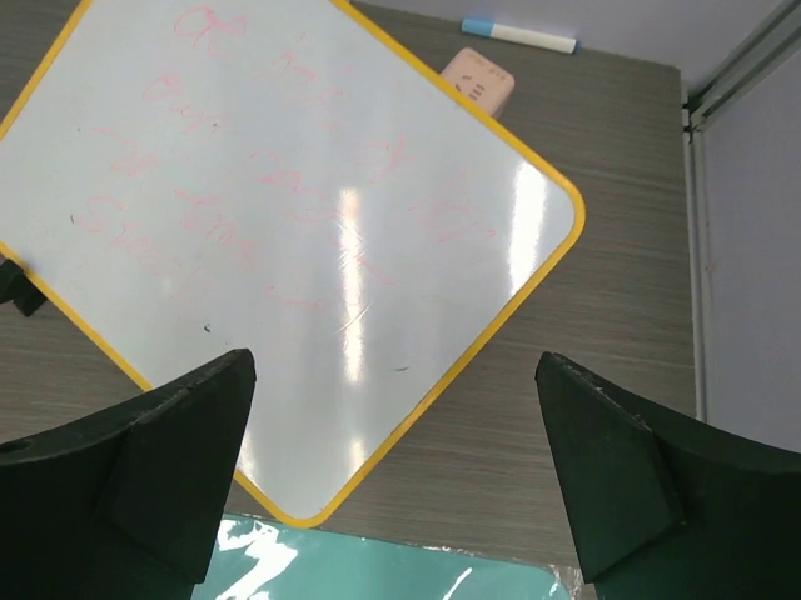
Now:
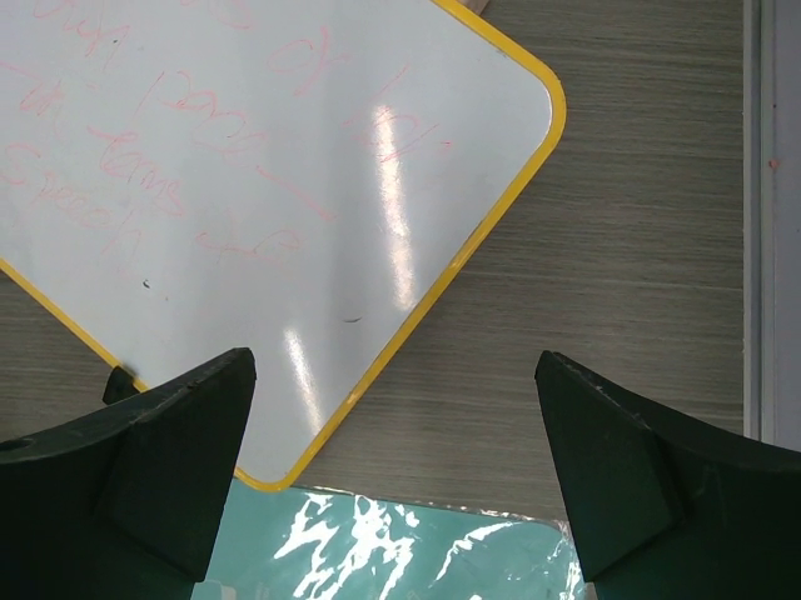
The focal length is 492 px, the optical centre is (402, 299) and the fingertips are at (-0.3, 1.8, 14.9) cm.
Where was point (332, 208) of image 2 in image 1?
[392, 275]
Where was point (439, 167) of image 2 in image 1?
[484, 249]
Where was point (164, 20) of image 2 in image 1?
[262, 113]
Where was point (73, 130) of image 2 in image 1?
[159, 191]
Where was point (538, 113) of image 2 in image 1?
[564, 215]
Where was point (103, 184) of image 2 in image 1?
[180, 238]
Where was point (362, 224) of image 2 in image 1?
[417, 290]
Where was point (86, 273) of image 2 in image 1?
[147, 315]
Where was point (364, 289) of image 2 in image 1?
[414, 343]
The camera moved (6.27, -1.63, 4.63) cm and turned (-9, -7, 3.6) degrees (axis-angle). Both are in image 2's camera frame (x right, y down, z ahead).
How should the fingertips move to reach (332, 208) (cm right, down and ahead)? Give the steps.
Match in image 1: (392, 275)
Lens distortion: small
With the camera's turn undone = (392, 275) rotated by (9, 7, -3.6) degrees = (449, 195)
Parallax in x = 449 - 332 = 117 px
Pixels from centre = 449 - 402 = 47 px
Depth = (focal length * move right - pixels from centre * move ahead) / parallax = (492 * 6.27 - 47 * 4.63) / 117 = (3084.84 - 217.61) / 117 = 2867.23 / 117 = 24.5 cm
Right of the camera = (x - centre x) * depth / focal length = (332 - 402) * 24.5 / 492 = -3.5 cm
Down from the camera = (y - centre y) * depth / focal length = (208 - 299) * 24.5 / 492 = -4.5 cm
From the fingertips = (right, down, depth) - fingertips = (-3.5, -4.5, 24.5) - (-0.3, 1.8, 14.9) = (-3.2, -6.3, 9.6) cm
Between the fingers? no
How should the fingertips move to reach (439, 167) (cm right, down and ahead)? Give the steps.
Match in image 1: (484, 249)
Lens distortion: small
With the camera's turn undone = (484, 249) rotated by (9, 7, -3.6) degrees = (545, 159)
Parallax in x = 545 - 439 = 106 px
Pixels from centre = 545 - 402 = 143 px
Depth = (focal length * move right - pixels from centre * move ahead) / parallax = (492 * 6.27 - 143 * 4.63) / 106 = (3084.84 - 662.09) / 106 = 2422.75 / 106 = 22.9 cm
Right of the camera = (x - centre x) * depth / focal length = (439 - 402) * 22.9 / 492 = 1.7 cm
Down from the camera = (y - centre y) * depth / focal length = (167 - 299) * 22.9 / 492 = -6.1 cm
From the fingertips = (right, down, depth) - fingertips = (1.7, -6.1, 22.9) - (-0.3, 1.8, 14.9) = (2.0, -7.9, 8.0) cm
Between the fingers? no
